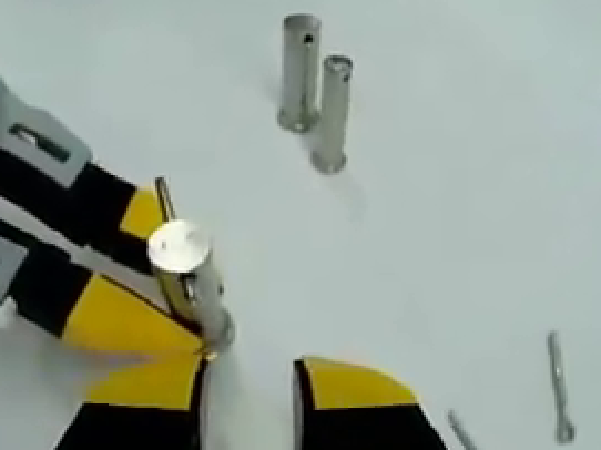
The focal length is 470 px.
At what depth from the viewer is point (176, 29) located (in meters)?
0.330

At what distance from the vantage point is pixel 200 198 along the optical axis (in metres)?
0.230

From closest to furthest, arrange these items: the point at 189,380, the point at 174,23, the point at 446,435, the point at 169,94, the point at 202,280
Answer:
the point at 189,380, the point at 202,280, the point at 446,435, the point at 169,94, the point at 174,23

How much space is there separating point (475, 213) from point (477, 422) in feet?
0.349

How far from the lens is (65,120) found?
0.262 m

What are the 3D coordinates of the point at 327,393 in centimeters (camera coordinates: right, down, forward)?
(0.6, 3.5, 9.4)

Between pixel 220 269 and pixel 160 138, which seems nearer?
pixel 220 269

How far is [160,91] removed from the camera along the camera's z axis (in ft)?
0.923

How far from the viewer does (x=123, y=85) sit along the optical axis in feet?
0.937

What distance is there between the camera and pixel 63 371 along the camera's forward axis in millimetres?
169

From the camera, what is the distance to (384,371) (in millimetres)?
181

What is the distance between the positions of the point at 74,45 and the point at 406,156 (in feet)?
0.865

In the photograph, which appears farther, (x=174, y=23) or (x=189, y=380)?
(x=174, y=23)

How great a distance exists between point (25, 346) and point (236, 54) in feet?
0.768

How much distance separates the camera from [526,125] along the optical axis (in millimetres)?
276

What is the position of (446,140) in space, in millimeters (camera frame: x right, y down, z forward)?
(87, -47, 264)

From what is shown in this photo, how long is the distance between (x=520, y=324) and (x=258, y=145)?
0.164m

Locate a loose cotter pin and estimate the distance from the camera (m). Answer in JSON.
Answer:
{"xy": [557, 386], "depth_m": 0.174}
